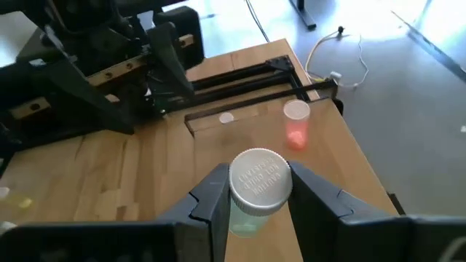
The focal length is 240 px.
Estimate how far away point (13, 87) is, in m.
0.17
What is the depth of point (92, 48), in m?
0.19
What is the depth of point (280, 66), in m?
0.58
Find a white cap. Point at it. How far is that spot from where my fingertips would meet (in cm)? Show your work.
Where the fingertips would meet: at (260, 170), depth ≈ 10.9 cm
White cap: at (261, 183), depth ≈ 9.2 cm
Forward = object depth - fingertip depth = 9.2 - 10.9 = -1.7 cm
Right of the fingertips ≈ -0.1 cm
Down from the fingertips ≈ 0.2 cm
Total distance = √(forward² + right² + down²) = √((-1.7)² + (-0.1)² + 0.2²) = 1.7 cm
